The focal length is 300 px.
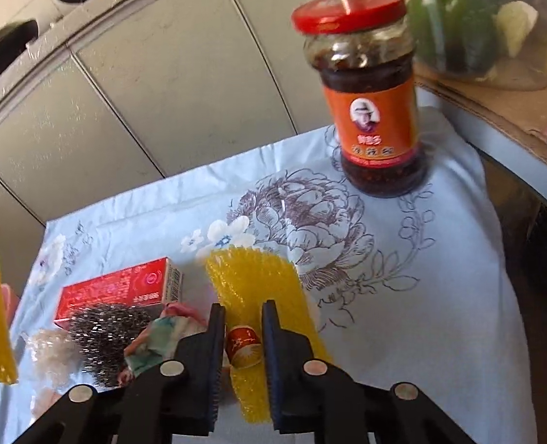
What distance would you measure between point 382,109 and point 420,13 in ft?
0.48

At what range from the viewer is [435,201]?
0.19 meters

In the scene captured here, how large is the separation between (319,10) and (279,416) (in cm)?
17.3

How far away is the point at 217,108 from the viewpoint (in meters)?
0.74

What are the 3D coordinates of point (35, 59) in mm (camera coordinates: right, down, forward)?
(-530, -388, 451)

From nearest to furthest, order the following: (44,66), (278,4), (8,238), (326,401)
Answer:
1. (326,401)
2. (44,66)
3. (278,4)
4. (8,238)

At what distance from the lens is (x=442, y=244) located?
16.9 centimetres

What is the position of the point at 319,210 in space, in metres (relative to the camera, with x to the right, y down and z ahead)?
(0.035, -0.009, 0.226)

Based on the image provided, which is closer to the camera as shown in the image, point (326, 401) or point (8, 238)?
point (326, 401)

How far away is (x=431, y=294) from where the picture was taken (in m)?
0.15

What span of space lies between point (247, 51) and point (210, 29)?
0.367 ft

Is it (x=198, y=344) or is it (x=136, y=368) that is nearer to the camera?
(x=198, y=344)

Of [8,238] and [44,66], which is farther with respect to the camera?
[8,238]

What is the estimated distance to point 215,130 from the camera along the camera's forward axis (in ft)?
2.54

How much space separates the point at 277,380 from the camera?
0.241ft

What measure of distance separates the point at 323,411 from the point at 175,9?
759 millimetres

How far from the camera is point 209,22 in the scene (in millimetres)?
593

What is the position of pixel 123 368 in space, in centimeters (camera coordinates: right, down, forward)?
(-9.5, 9.6, 16.1)

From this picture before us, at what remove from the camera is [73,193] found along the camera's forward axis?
0.70 meters

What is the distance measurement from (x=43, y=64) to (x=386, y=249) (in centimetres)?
77.5

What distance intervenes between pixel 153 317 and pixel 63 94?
2.196ft

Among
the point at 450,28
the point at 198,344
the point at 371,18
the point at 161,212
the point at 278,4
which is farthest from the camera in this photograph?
the point at 278,4

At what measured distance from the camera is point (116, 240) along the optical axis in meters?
0.29
